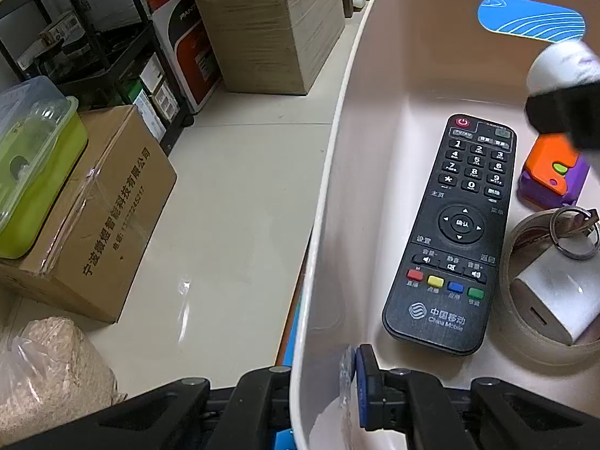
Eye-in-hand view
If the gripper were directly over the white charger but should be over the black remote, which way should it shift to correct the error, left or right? left
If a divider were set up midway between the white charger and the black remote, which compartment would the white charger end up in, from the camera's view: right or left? right
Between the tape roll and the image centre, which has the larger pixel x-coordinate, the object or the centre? the object
